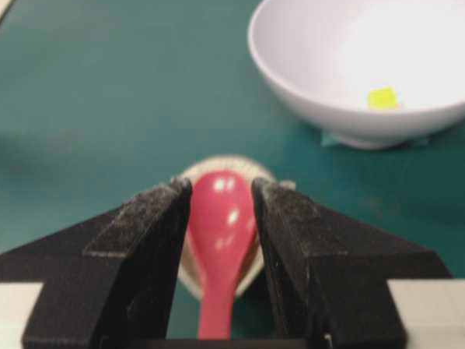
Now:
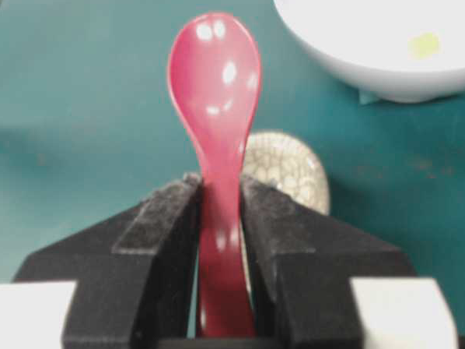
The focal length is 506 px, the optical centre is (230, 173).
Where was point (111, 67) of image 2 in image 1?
[98, 93]
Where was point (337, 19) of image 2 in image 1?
[308, 69]
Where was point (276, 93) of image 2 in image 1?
[247, 130]
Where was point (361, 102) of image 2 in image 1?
[323, 144]
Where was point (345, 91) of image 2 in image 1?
[308, 134]
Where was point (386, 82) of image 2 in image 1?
[342, 121]
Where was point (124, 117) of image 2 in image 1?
[104, 138]
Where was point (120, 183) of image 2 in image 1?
[92, 196]
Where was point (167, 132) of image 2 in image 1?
[143, 154]
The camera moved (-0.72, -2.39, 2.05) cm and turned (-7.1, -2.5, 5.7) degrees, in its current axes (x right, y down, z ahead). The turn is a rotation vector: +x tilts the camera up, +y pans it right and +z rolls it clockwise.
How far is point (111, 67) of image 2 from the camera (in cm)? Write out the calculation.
Same point in image 1: (98, 93)
Lens distortion: small
Without the rotation = (98, 93) rotated by (7.1, 2.5, -5.7) degrees = (108, 41)
Parallax in y = 41 - 67 = -26 px
Pixels from centre = 41 - 173 = -132 px
Depth = (focal length * move down - pixels from centre * move ahead) / parallax = (506 * (-2.39) - (-132) * 2.05) / (-26) = (-1209.34 - (-270.6)) / (-26) = -938.74 / (-26) = 36.1 cm
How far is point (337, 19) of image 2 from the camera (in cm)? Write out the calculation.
Same point in image 1: (308, 69)
Lens distortion: small
Without the rotation = (308, 69) rotated by (7.1, 2.5, -5.7) degrees = (320, -8)
Parallax in y = -8 - 19 = -27 px
Pixels from centre = -8 - 173 = -181 px
Depth = (focal length * move down - pixels from centre * move ahead) / parallax = (506 * (-2.39) - (-181) * 2.05) / (-27) = (-1209.34 - (-371.05)) / (-27) = -838.29 / (-27) = 31.0 cm
